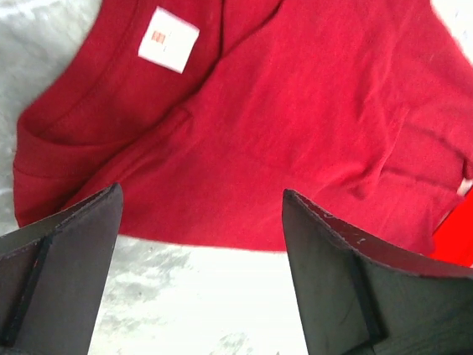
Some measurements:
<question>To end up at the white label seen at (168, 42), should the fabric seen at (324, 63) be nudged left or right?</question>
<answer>left</answer>
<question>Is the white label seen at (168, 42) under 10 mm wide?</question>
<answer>no</answer>
